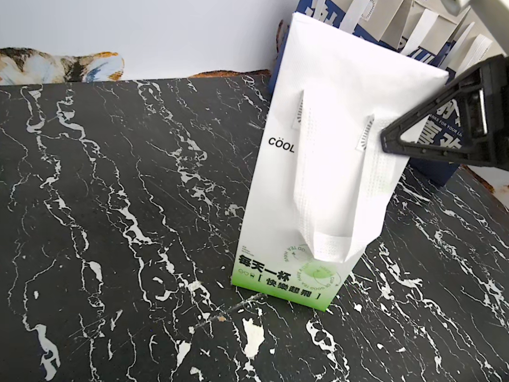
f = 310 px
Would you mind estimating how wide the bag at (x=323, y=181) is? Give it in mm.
around 118 mm
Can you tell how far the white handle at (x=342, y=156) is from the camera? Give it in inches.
around 10.0 in
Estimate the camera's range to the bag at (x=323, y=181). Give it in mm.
around 265 mm
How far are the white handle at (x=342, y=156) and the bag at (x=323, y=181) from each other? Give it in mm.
around 25 mm
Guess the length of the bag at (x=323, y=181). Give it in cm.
around 25.8 cm
